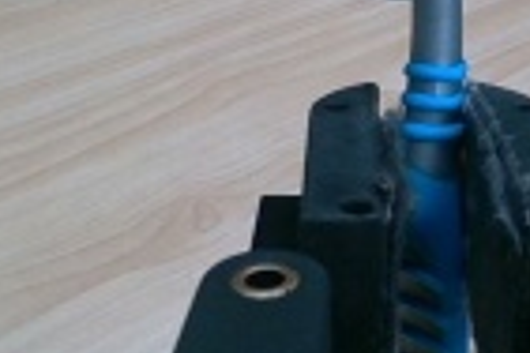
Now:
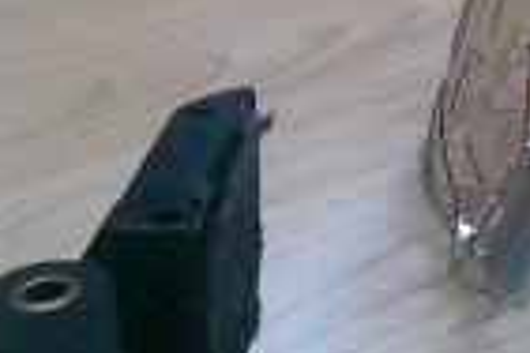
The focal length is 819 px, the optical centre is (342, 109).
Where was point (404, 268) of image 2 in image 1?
out of view
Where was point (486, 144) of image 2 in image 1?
out of view
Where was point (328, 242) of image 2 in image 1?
out of view
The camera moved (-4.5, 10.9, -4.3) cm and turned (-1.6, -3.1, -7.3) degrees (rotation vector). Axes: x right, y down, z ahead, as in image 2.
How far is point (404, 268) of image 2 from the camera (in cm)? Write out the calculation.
Same point in image 1: out of view, so can't triangulate
Estimated depth ≈ 25.1 cm
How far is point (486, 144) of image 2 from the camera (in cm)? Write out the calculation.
Same point in image 1: out of view, so can't triangulate
Estimated depth ≈ 22.8 cm
